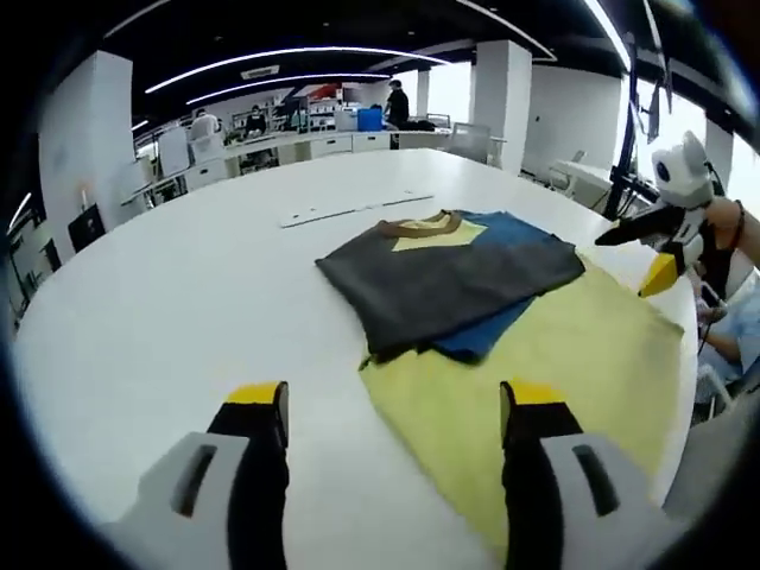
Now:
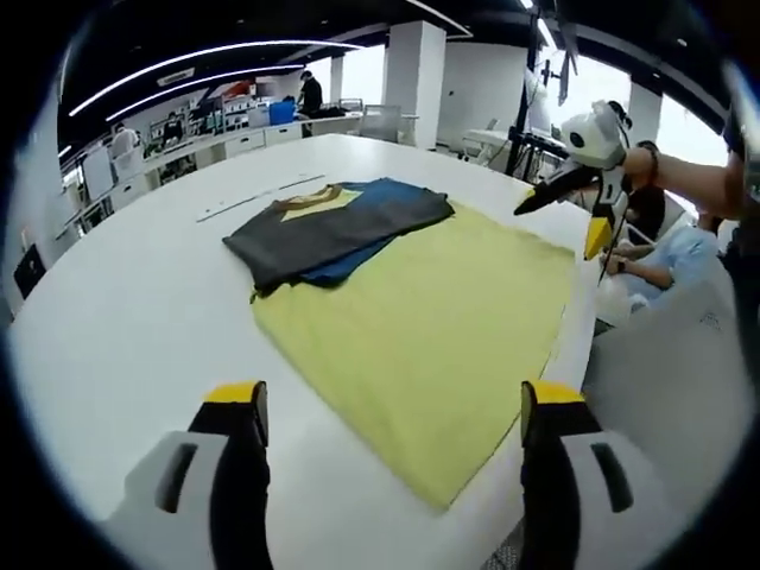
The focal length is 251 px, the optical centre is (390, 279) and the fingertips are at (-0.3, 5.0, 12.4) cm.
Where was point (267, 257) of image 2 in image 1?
[383, 303]
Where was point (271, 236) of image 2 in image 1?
[382, 271]
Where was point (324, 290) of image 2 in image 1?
[462, 366]
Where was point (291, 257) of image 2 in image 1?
[416, 310]
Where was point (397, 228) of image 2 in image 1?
[536, 286]
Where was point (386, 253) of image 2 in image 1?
[527, 319]
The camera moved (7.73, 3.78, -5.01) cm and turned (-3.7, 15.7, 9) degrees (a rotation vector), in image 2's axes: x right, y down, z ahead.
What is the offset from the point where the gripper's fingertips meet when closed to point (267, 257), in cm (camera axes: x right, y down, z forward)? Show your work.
In image 1: (383, 303)
Lens distortion: too large to triangulate
Depth by eye ≈ 26.5 cm
Right of the camera ≈ -14.2 cm
Down from the camera ≈ -2.6 cm
Offset = (right, down, depth) - fingertips = (-14.2, -2.6, 26.5) - (-0.3, 5.0, 12.4) = (-13.9, -7.6, 14.1) cm
Is that point where the fingertips would close? no
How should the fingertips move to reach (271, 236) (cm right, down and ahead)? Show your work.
In image 1: (382, 271)
Lens distortion: too large to triangulate
Depth by eye ≈ 30.4 cm
Right of the camera ≈ -15.9 cm
Down from the camera ≈ -5.6 cm
Offset = (right, down, depth) - fingertips = (-15.9, -5.6, 30.4) - (-0.3, 5.0, 12.4) = (-15.6, -10.6, 18.0) cm
Is that point where the fingertips would close? no
